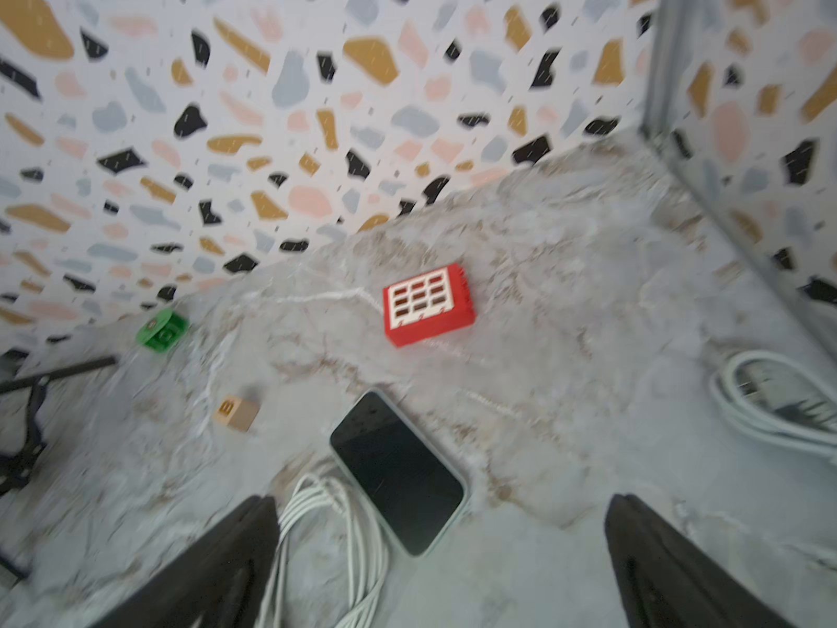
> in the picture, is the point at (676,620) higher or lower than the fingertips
lower
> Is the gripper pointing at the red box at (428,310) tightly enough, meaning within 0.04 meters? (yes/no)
no
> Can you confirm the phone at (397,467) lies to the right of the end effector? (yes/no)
no
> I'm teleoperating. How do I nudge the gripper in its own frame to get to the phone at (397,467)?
0.047 meters left, 0.184 meters down and 0.173 meters forward
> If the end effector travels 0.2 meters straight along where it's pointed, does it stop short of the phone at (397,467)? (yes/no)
no
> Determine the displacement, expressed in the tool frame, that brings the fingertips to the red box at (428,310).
0.021 meters left, 0.084 meters down and 0.284 meters forward
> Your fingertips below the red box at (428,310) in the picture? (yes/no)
yes
